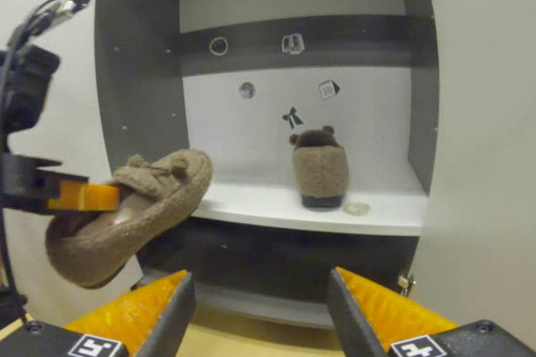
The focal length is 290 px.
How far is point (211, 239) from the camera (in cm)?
59.2
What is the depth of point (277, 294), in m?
0.43
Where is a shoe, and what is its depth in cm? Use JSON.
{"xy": [319, 155], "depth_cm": 34.9}
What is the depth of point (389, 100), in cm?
50.6
